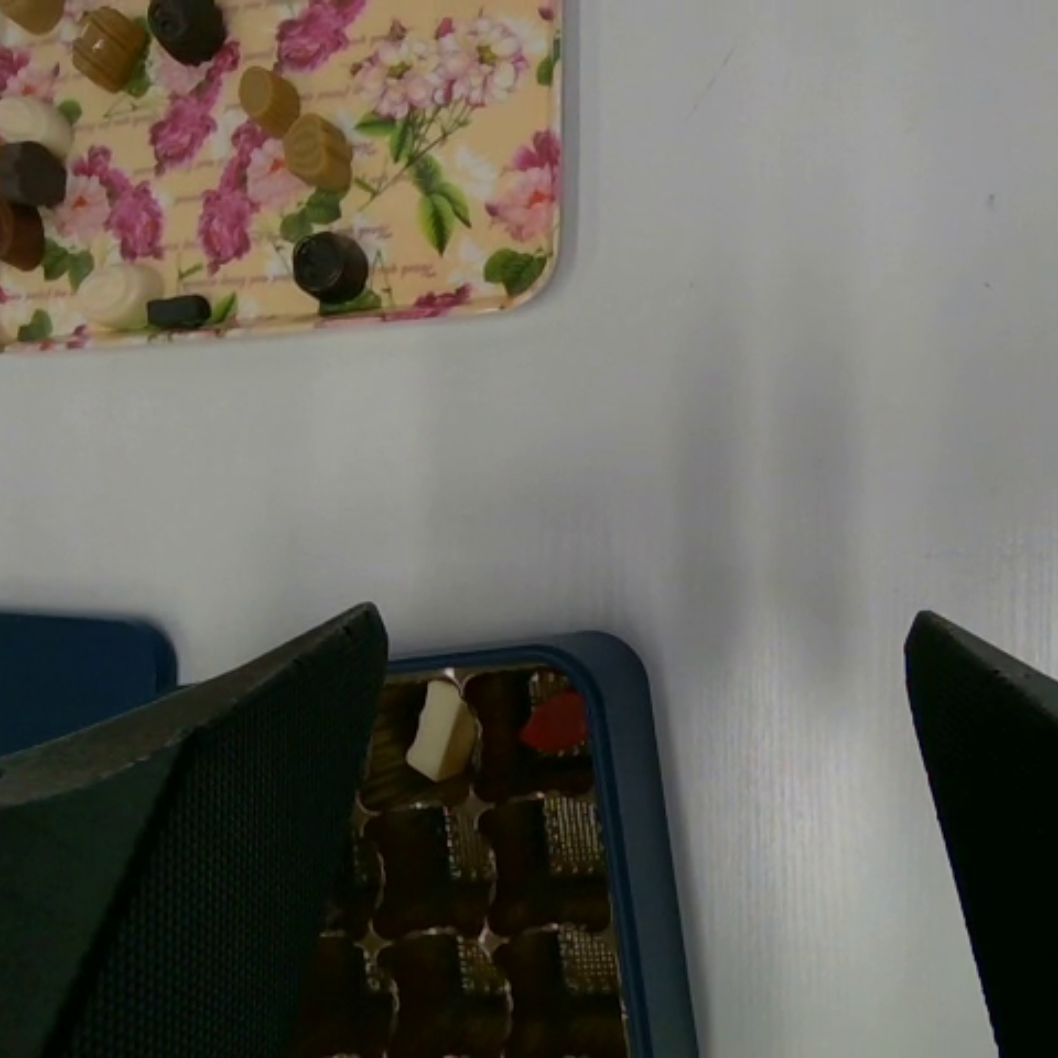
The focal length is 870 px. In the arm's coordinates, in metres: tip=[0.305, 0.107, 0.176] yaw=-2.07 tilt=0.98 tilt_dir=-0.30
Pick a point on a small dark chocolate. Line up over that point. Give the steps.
Small dark chocolate: pixel (329, 263)
Spot straight below the gripper: (777, 613)
Offset right in the picture ≈ -0.171 m
Offset up in the picture ≈ 0.134 m
Picture right, in the arm's axes = (cos(yaw), sin(yaw)) = (cos(-2.07), sin(-2.07)) = (-0.479, -0.878)
Picture up, in the arm's axes = (-sin(yaw), cos(yaw)) = (0.878, -0.479)
Move = offset right * picture right + offset up * picture up = -0.171 * (-0.479, -0.878) + 0.134 * (0.878, -0.479) = (0.200, 0.086) m
Goal = tip + move = (0.305, 0.107) + (0.200, 0.086) = (0.505, 0.193) m
Length of the move = sqrt(0.200^2 + 0.086^2) = 0.218 m
Lined up before the move (within 0.02 m)? 0.218 >= 0.02, so no
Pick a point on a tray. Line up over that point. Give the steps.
Tray: pixel (181, 188)
Spot straight below the gripper: (777, 613)
Offset right in the picture ≈ -0.256 m
Offset up in the picture ≈ 0.179 m
Picture right, in the arm's axes = (cos(yaw), sin(yaw)) = (cos(-2.07), sin(-2.07)) = (-0.479, -0.878)
Picture up, in the arm's axes = (-sin(yaw), cos(yaw)) = (0.878, -0.479)
Move = offset right * picture right + offset up * picture up = -0.256 * (-0.479, -0.878) + 0.179 * (0.878, -0.479) = (0.280, 0.139) m
Goal = tip + move = (0.305, 0.107) + (0.280, 0.139) = (0.585, 0.246) m
Length of the move = sqrt(0.280^2 + 0.139^2) = 0.313 m
Lined up before the move (within 0.02 m)? 0.313 >= 0.02, so no
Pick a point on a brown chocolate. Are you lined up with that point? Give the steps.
Brown chocolate: pixel (9, 232)
Spot straight below the gripper: (777, 613)
Offset right in the picture ≈ -0.336 m
Offset up in the picture ≈ 0.163 m
Picture right, in the arm's axes = (cos(yaw), sin(yaw)) = (cos(-2.07), sin(-2.07)) = (-0.479, -0.878)
Picture up, in the arm's axes = (-sin(yaw), cos(yaw)) = (0.878, -0.479)
Move = offset right * picture right + offset up * picture up = -0.336 * (-0.479, -0.878) + 0.163 * (0.878, -0.479) = (0.304, 0.217) m
Goal = tip + move = (0.305, 0.107) + (0.304, 0.217) = (0.609, 0.324) m
Length of the move = sqrt(0.304^2 + 0.217^2) = 0.374 m
Lined up (within 0.02 m)? 0.374 >= 0.02, so no
